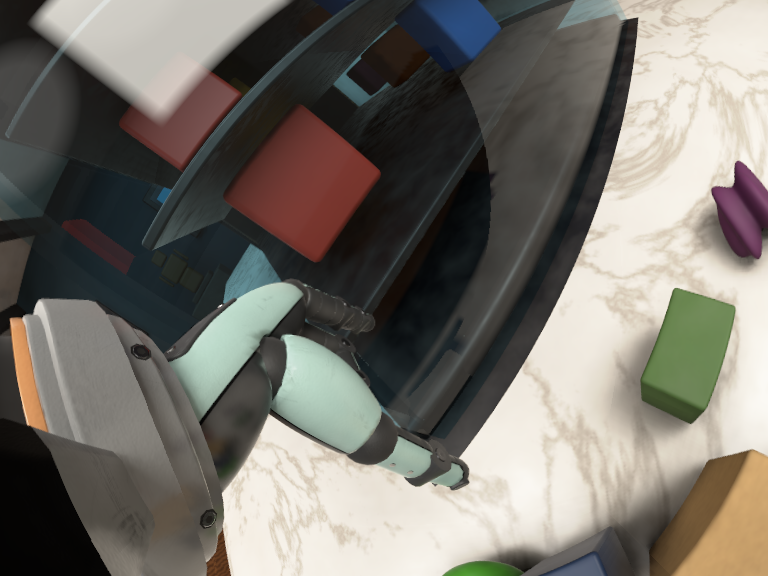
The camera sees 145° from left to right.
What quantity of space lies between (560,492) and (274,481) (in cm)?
46.8

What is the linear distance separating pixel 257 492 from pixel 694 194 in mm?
790

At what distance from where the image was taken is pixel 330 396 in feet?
0.244

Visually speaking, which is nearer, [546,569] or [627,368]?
[546,569]

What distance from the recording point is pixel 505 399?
25.2 cm

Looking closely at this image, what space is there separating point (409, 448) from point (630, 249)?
0.907ft

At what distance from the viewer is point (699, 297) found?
0.375 ft

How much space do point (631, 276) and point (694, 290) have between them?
6.4 centimetres

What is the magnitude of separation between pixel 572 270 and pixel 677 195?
14.9 cm

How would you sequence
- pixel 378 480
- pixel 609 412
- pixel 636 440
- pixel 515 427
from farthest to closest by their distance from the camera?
pixel 378 480 > pixel 515 427 > pixel 609 412 > pixel 636 440

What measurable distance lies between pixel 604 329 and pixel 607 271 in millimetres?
59

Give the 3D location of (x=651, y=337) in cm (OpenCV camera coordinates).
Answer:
(21.4, 4.0, 17.4)

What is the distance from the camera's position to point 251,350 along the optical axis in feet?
0.223

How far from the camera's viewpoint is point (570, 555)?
0.328 feet

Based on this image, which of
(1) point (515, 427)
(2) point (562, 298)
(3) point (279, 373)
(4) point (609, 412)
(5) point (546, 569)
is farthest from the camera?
(2) point (562, 298)

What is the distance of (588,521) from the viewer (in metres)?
0.137

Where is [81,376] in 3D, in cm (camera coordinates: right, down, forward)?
(-3.9, 1.1, 2.4)

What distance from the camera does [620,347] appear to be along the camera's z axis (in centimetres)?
19.2

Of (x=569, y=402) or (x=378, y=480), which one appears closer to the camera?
(x=569, y=402)

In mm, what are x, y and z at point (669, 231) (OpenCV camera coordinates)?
(268, -53, 191)

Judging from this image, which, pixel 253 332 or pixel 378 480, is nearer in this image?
pixel 253 332

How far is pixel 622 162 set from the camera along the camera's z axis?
26.2 cm

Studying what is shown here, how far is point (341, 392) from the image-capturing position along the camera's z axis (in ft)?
0.251
